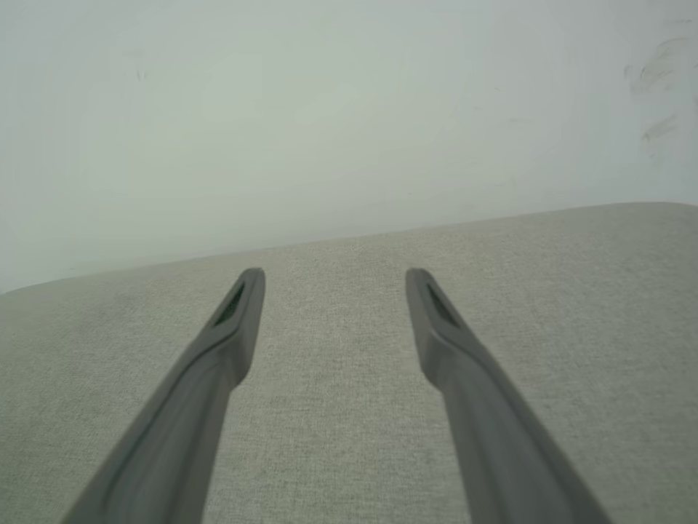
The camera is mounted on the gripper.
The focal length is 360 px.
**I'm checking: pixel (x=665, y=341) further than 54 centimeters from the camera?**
no

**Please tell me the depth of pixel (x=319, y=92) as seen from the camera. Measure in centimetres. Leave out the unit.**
53.0

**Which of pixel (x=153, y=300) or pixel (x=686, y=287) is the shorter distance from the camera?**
pixel (x=686, y=287)

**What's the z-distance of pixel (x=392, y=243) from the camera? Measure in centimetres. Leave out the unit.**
43.5

